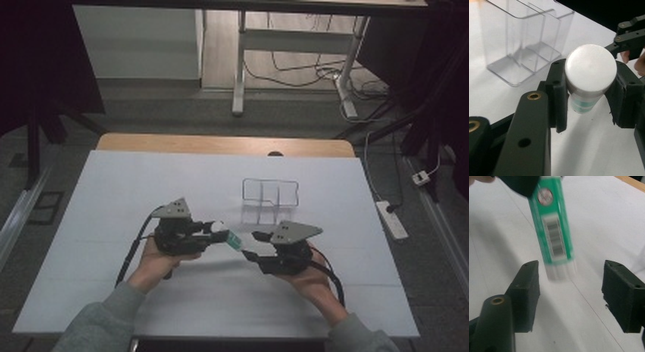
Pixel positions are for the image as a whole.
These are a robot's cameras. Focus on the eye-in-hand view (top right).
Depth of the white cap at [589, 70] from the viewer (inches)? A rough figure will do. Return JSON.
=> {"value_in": 4}
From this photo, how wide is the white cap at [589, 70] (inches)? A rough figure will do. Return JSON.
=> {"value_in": 1}
